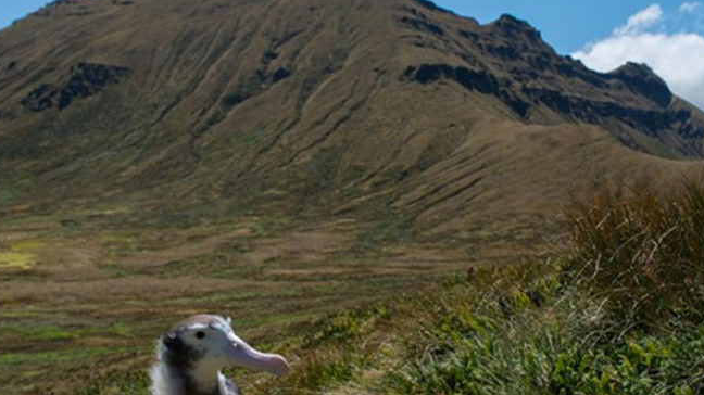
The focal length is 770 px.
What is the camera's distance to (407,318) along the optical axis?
889cm

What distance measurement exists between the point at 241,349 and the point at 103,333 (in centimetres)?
6068

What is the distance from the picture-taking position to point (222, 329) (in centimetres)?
480

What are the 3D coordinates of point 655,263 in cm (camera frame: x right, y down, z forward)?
(248, 54, 611)

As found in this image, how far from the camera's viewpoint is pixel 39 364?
4854cm

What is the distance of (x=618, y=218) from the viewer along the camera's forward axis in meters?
6.97

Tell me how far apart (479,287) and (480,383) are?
10.7ft

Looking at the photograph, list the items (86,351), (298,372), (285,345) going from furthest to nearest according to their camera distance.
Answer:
(86,351), (285,345), (298,372)

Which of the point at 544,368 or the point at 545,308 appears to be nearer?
the point at 544,368

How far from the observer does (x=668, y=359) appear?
509 cm

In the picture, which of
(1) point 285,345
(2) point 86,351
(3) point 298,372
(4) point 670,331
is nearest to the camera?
(4) point 670,331

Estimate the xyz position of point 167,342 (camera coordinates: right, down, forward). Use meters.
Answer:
(-1.16, 0.92, 4.99)

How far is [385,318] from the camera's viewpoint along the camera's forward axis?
40.0 ft

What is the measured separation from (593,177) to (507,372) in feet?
11.1

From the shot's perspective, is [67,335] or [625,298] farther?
[67,335]

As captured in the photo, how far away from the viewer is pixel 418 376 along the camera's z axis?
263 inches

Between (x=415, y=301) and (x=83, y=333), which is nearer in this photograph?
(x=415, y=301)

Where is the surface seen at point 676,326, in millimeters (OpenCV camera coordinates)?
(2422, 962, 5563)

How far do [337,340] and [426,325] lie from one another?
15.5 feet

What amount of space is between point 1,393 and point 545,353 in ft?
117

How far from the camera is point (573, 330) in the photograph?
6201 mm

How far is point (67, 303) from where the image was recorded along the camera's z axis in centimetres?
7939

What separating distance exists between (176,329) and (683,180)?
15.6 feet
